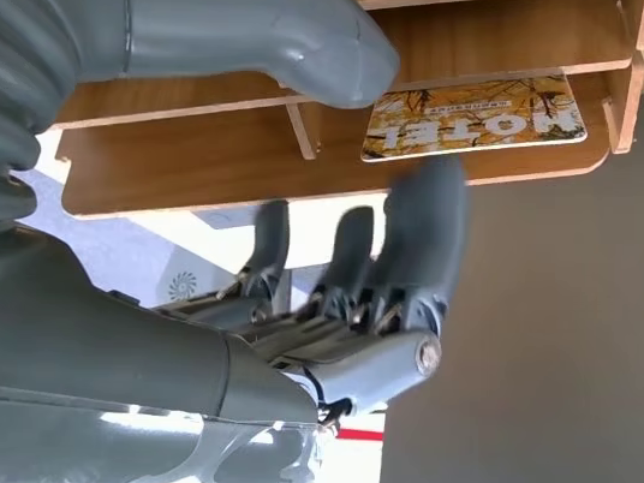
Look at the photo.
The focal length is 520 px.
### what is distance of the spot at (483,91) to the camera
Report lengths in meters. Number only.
0.13

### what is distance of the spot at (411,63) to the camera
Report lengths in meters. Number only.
0.14

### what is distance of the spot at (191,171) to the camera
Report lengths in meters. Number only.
0.18

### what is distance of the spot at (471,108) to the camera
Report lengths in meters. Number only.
0.13

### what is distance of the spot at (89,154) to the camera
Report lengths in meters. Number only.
0.20

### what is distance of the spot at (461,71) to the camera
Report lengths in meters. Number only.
0.14

